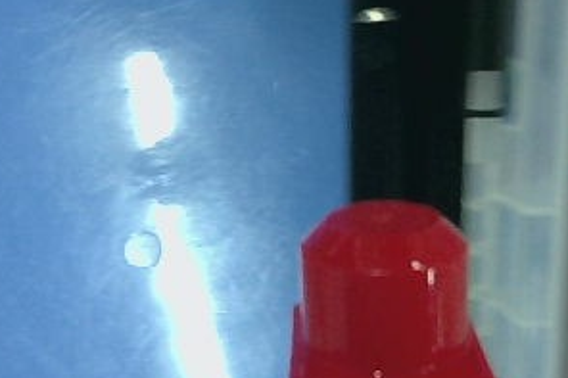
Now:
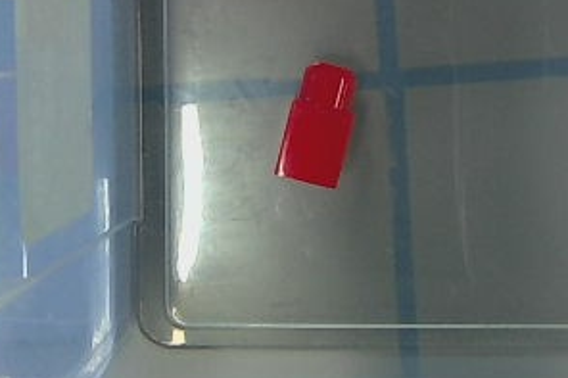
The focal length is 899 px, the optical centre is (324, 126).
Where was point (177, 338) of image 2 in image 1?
out of view
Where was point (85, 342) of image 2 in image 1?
out of view
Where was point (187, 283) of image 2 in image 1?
out of view
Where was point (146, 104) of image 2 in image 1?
hidden
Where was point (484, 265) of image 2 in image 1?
out of view
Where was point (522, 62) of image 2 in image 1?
out of view
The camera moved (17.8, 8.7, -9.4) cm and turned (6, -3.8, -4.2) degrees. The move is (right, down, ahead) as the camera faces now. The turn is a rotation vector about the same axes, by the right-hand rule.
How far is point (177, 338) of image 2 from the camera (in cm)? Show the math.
In image 1: out of view, so can't triangulate
Depth ≈ 47.4 cm
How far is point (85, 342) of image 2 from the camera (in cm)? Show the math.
In image 1: out of view, so can't triangulate
Depth ≈ 39.8 cm
